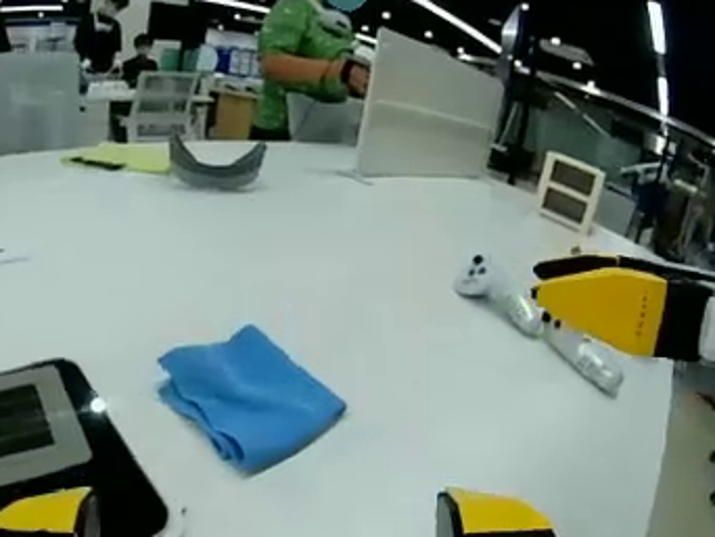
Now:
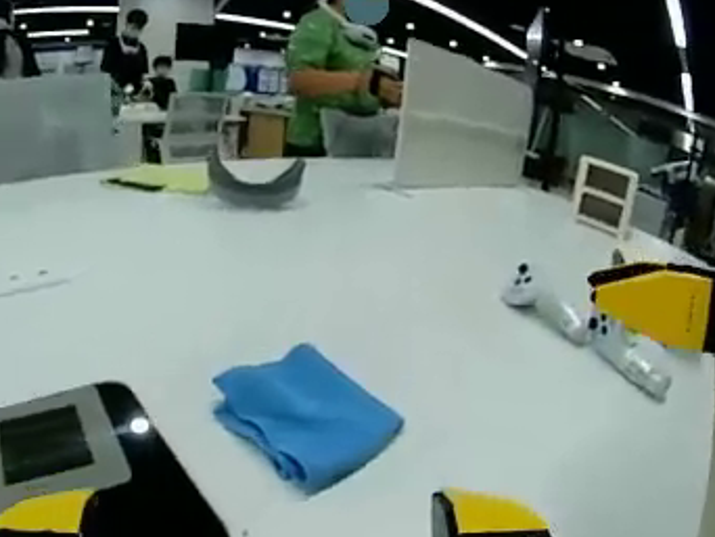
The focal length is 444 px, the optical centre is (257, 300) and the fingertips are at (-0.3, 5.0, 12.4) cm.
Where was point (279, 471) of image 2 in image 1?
[218, 451]
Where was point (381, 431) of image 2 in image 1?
[322, 415]
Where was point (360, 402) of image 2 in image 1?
[303, 385]
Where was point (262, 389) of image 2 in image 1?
[206, 370]
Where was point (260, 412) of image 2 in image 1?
[203, 393]
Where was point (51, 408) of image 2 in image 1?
[12, 386]
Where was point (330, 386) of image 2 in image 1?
[274, 368]
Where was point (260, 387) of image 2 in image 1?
[204, 368]
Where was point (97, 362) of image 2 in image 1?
[47, 339]
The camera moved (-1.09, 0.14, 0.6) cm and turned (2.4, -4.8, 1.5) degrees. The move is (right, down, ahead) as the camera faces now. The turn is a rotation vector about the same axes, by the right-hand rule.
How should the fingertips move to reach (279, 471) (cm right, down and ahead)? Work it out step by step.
Same point in image 1: (218, 451)
Lens distortion: too large to triangulate
Depth by eye ≈ 24.1 cm
Right of the camera ≈ 1.2 cm
Down from the camera ≈ 9.8 cm
From the fingertips = (right, down, depth) − fingertips = (1.2, 9.8, 24.1) − (-0.3, 5.0, 12.4) = (1.5, 4.8, 11.7) cm
Between the fingers? no
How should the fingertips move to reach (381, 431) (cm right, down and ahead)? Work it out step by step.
Same point in image 1: (322, 415)
Lens distortion: too large to triangulate
Depth by eye ≈ 26.1 cm
Right of the camera ≈ 7.7 cm
Down from the camera ≈ 8.2 cm
From the fingertips = (right, down, depth) − fingertips = (7.7, 8.2, 26.1) − (-0.3, 5.0, 12.4) = (8.0, 3.2, 13.7) cm
Between the fingers? no
